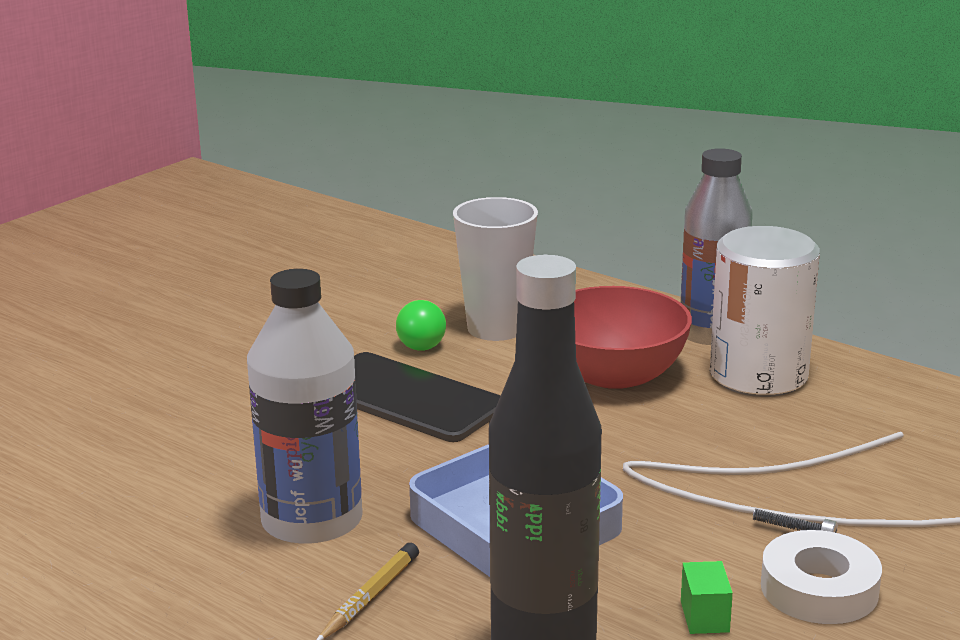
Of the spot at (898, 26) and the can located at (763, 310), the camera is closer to the can located at (763, 310).
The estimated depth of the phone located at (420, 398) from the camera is 110.5 cm.
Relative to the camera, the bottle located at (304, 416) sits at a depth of 91.1 cm.
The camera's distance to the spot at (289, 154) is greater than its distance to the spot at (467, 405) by 314.4 cm.
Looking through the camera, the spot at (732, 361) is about 111.2 cm away.
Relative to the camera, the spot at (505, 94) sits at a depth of 473.5 cm.
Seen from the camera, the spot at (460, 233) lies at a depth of 117.7 cm.
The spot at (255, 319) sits 125.2 cm from the camera.
